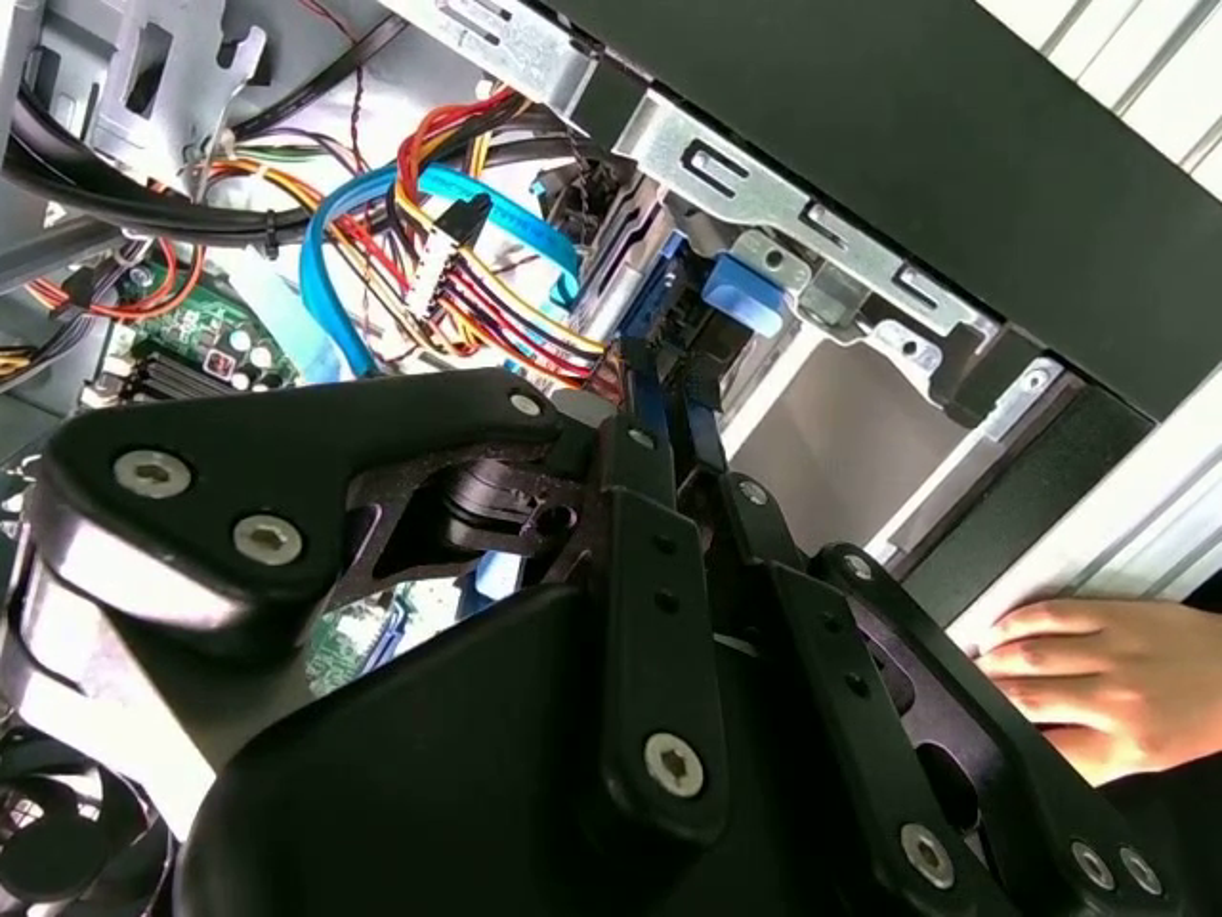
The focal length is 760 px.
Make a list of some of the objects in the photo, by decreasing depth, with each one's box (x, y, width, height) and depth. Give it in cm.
- green circuit board: [306, 600, 89, 97], 38.3 cm
- black cooling fan: [0, 730, 174, 187], 31.6 cm
- green circuit board: [132, 266, 164, 122], 30.4 cm
- thick black cable: [231, 15, 178, 126], 26.5 cm
- blue flat cable: [418, 164, 162, 142], 19.9 cm
- thick black cable: [4, 96, 601, 150], 18.5 cm
- blue plastic latch: [703, 254, 84, 84], 15.1 cm

